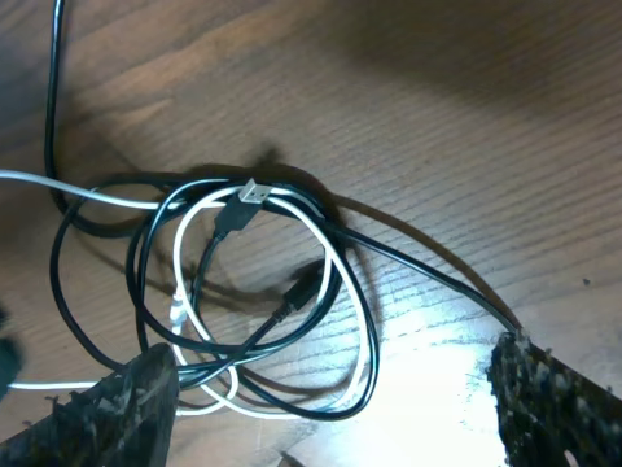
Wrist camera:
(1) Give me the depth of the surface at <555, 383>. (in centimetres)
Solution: 7.3 centimetres
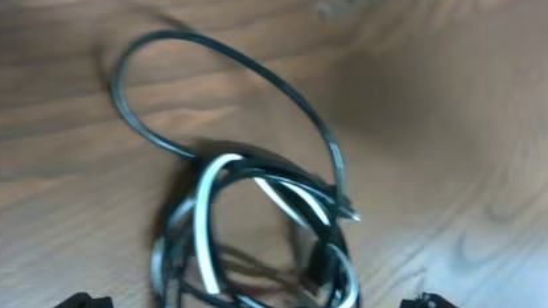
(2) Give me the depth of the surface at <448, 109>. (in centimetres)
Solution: 41.3 centimetres
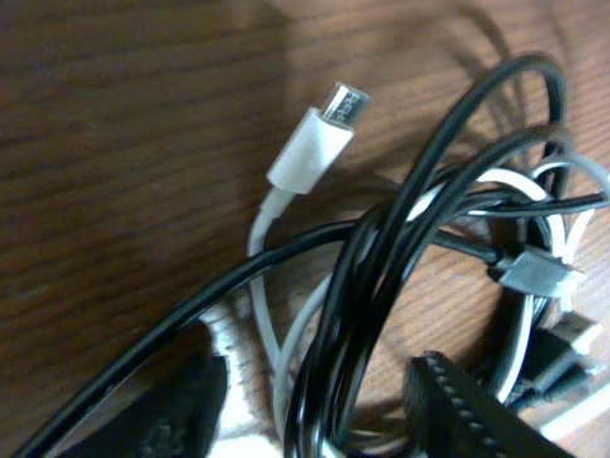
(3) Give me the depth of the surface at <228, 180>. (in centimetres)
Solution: 8.9 centimetres
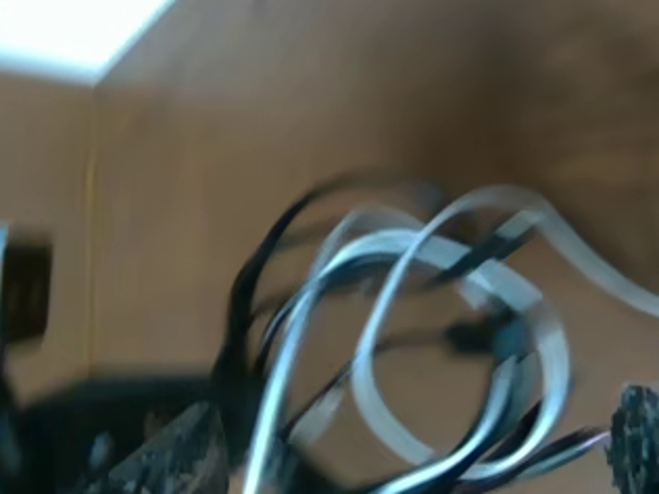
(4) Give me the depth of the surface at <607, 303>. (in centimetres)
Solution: 32.4 centimetres
